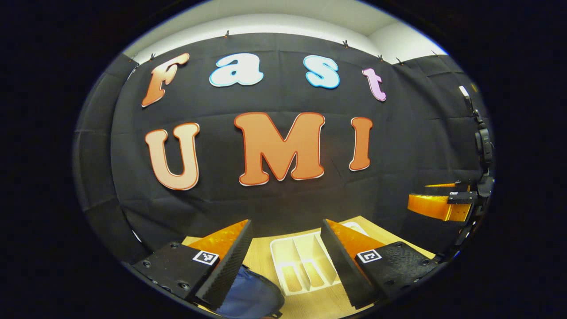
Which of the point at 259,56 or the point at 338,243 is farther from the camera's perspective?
the point at 259,56

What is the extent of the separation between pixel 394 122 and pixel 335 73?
44.7 cm

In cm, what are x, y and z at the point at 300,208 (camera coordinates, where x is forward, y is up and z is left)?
(57.6, -22.2, -7.4)

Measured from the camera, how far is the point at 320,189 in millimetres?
583

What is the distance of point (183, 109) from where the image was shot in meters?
0.40

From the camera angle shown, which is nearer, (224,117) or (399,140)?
(224,117)

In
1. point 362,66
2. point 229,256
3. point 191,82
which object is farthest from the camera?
point 362,66

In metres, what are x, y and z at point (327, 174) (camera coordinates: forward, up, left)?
(0.578, -0.059, -0.190)

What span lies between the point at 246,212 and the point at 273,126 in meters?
0.39

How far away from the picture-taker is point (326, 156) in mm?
558

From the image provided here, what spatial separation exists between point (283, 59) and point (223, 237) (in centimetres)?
67.0

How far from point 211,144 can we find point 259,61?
1.373 feet

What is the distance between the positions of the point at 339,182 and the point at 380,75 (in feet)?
2.43

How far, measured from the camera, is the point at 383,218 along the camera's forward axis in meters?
0.69

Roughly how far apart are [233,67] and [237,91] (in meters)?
0.13

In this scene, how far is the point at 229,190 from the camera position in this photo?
0.50 m

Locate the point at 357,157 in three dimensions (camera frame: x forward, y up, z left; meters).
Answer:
(0.565, 0.027, -0.328)

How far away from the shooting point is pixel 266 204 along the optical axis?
1.771ft

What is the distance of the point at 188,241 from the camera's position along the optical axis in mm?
461

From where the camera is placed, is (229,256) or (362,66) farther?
(362,66)

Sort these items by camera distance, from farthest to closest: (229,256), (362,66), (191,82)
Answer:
(362,66)
(191,82)
(229,256)

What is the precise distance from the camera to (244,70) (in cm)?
42.1

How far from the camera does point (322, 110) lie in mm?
512
